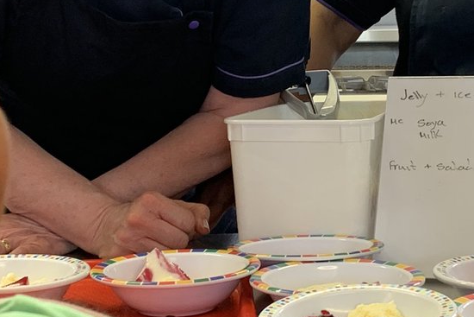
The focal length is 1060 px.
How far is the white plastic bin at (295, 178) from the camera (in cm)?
148.5
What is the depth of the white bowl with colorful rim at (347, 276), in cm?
135.5
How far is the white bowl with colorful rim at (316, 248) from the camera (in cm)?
146.3
